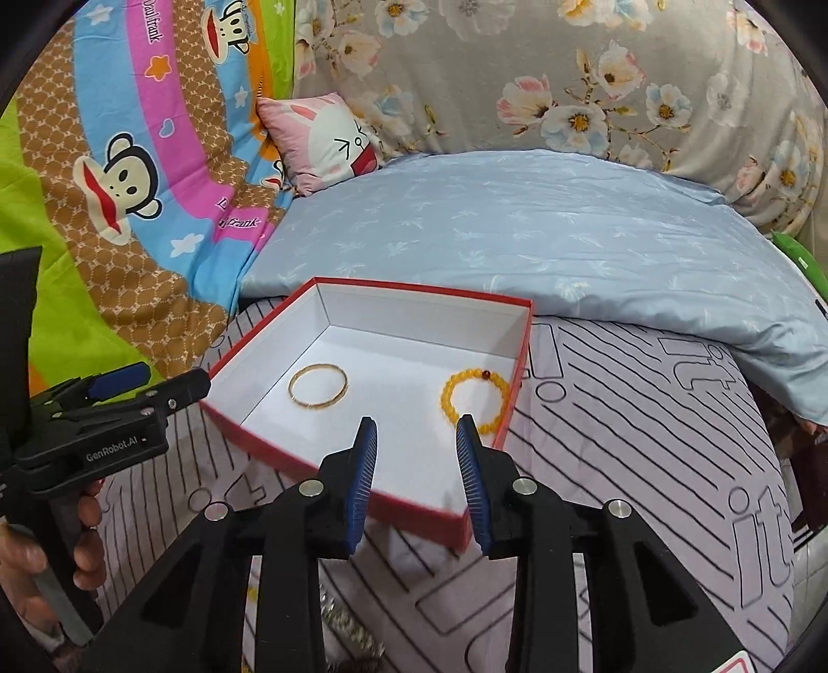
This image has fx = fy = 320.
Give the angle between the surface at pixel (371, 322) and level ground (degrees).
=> 87
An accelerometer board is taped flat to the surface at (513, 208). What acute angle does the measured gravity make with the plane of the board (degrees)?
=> 89
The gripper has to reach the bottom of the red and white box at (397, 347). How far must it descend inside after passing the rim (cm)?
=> 6.2
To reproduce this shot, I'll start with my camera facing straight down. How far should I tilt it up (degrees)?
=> 51
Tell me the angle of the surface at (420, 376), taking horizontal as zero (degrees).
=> 2
